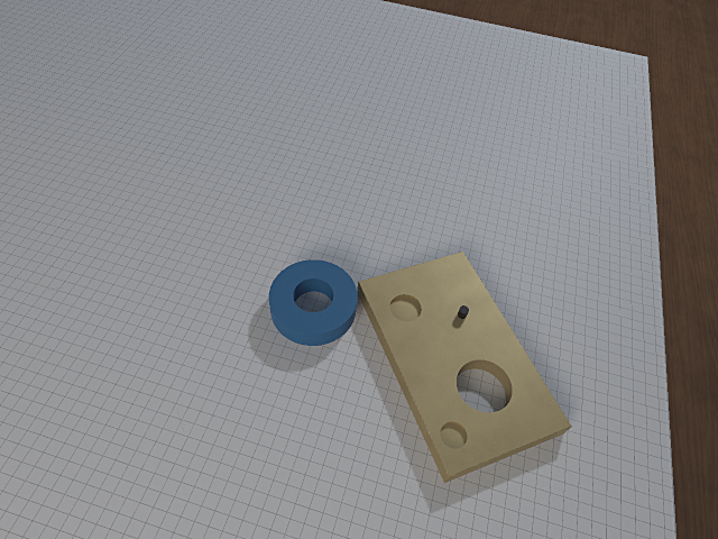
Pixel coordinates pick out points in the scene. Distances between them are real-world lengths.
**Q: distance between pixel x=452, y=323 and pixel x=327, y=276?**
107 millimeters

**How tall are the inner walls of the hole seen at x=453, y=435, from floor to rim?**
3 millimeters

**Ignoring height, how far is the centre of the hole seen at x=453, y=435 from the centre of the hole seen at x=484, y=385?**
46 millimeters

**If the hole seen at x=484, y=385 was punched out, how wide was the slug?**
41 millimeters

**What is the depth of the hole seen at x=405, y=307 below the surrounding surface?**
4 millimeters

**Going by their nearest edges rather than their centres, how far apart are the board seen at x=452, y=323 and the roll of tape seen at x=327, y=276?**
4 millimeters

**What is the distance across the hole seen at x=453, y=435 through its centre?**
19 millimeters

